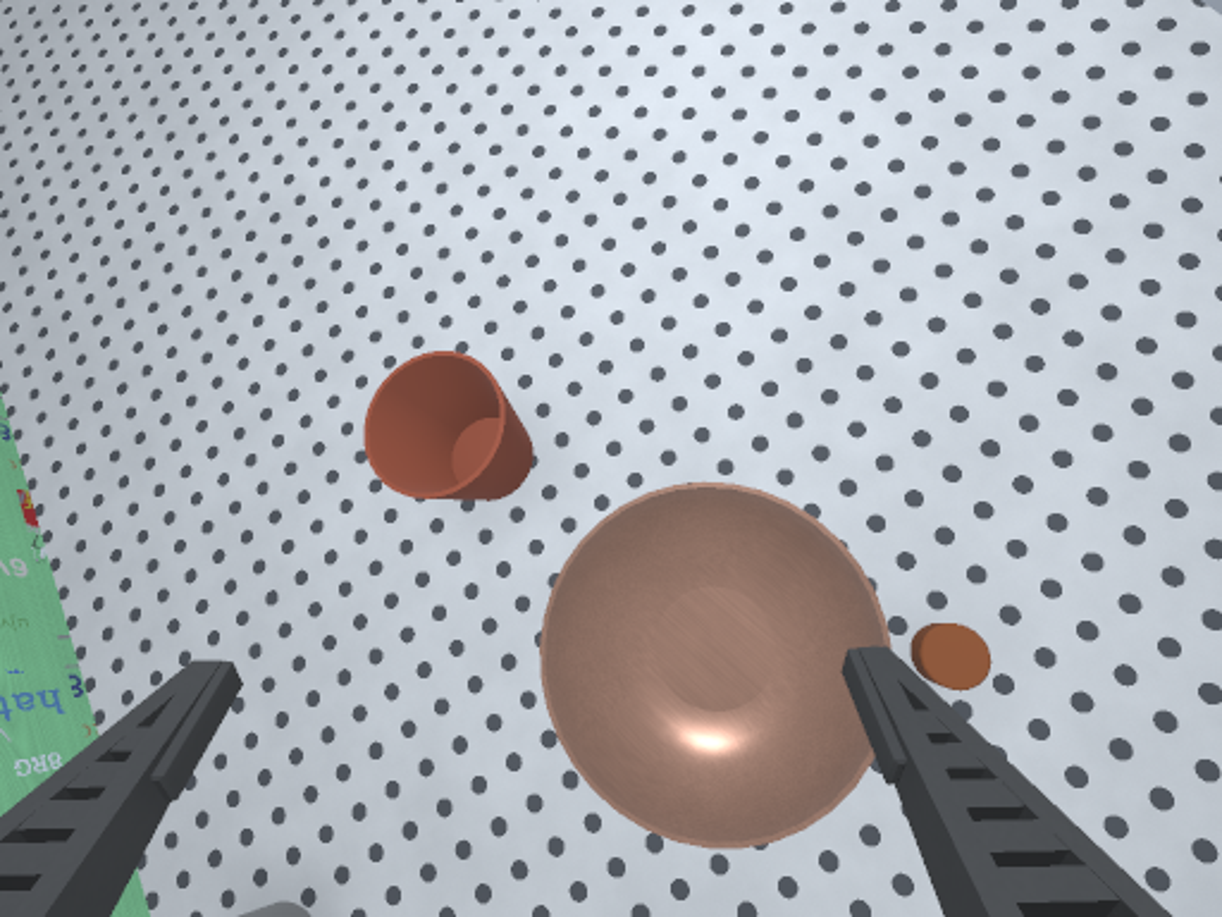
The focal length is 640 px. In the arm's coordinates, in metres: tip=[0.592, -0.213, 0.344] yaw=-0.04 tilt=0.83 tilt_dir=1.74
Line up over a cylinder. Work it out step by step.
Cylinder: at (951, 655)
Spot straight below the gripper: (705, 627)
Error right in the image ≈ 0.132 m
Error up in the image ≈ -0.017 m
Image right, in the arm's axes = (cos(yaw), sin(yaw)) = (cos(-0.04), sin(-0.04)) = (0.999, -0.040)
Image up, in the arm's axes = (-sin(yaw), cos(yaw)) = (0.040, 0.999)
Move = error right × image right + error up × image up = 0.132 × (0.999, -0.040) + (-0.017) × (0.040, 0.999) = (0.131, -0.022) m
Goal = tip + move = (0.592, -0.213) + (0.131, -0.022) = (0.723, -0.235) m
Length of the move = √(0.131² + (-0.022)²) = 0.133 m
Lined up before moving (within 0.02 m)? 0.133 ≥ 0.02, so no
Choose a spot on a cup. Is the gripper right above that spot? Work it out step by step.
Cup: at (447, 431)
Spot straight below the gripper: (705, 627)
Error right in the image ≈ -0.172 m
Error up in the image ≈ 0.137 m
Image right, in the arm's axes = (cos(yaw), sin(yaw)) = (cos(-0.04), sin(-0.04)) = (0.999, -0.040)
Image up, in the arm's axes = (-sin(yaw), cos(yaw)) = (0.040, 0.999)
Move = error right × image right + error up × image up = -0.172 × (0.999, -0.040) + 0.137 × (0.040, 0.999) = (-0.166, 0.144) m
Goal = tip + move = (0.592, -0.213) + (-0.166, 0.144) = (0.426, -0.069) m
Length of the move = √((-0.166)² + 0.144²) = 0.220 m
Lined up (within 0.02 m)? 0.220 ≥ 0.02, so no
